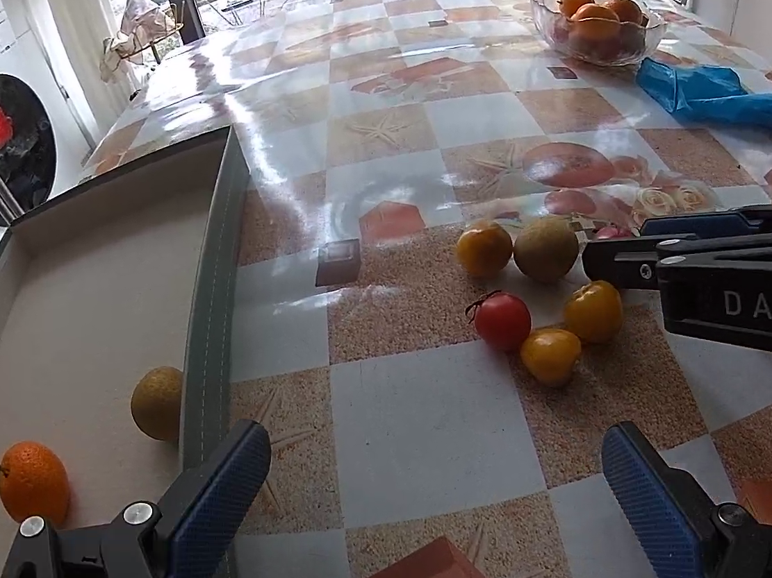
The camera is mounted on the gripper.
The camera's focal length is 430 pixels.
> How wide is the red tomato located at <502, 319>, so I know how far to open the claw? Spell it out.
Two centimetres.
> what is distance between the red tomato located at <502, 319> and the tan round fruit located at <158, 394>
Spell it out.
Thirteen centimetres.
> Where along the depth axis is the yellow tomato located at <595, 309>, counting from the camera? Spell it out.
Fourteen centimetres.
